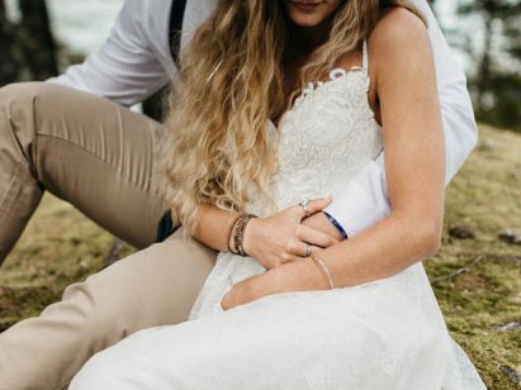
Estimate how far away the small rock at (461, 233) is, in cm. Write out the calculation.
Edges: (447, 231), (474, 233)
Actual size ≈ 13.6 cm
Size in the image = √((474 - 447)² + (233 - 231)²) = 27 px
Focal length ≈ 700 px
Distance from the camera = focal length × actual size / size in the image = 700 × 13.6 / 27 = 352.6 cm
